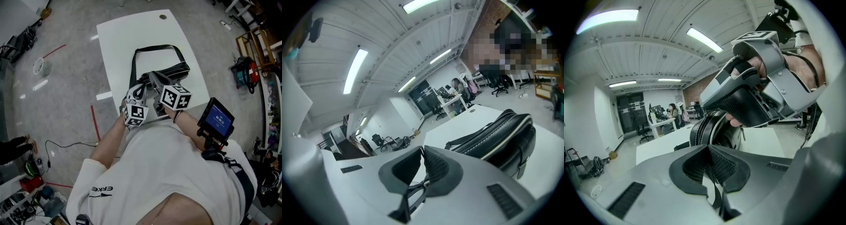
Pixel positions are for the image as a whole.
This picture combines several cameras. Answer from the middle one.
Operator: distance from camera to the point at (473, 89)?
1. 3.27 m 2. 6.54 m 3. 1.63 m 4. 0.82 m
Robot: 3.
Operator: How far away from the viewer does the point at (382, 91) sit?
1. 11.40 m 2. 4.73 m 3. 7.34 m 4. 3.05 m
Robot: 4.
Operator: Taking 0.98 m as the threshold, is the point at (458, 126) beyond it from the camera?
1. No 2. Yes
Robot: 1.
Operator: Which is farther out, the point at (432, 170) or the point at (378, 144)?
1. the point at (432, 170) 2. the point at (378, 144)
Robot: 2.
Operator: Measure how far the point at (473, 89) and the point at (382, 91) are from each other.
1. 2.41 m 2. 3.91 m 3. 0.91 m 4. 1.48 m
Robot: 2.
Operator: Checking: how far is the point at (446, 138) from my camera right now?
1. 0.44 m 2. 0.20 m
Robot: 1.
Operator: Tell me the distance between the camera and the point at (368, 155).
1. 4.54 m 2. 6.57 m 3. 3.14 m
Robot: 3.
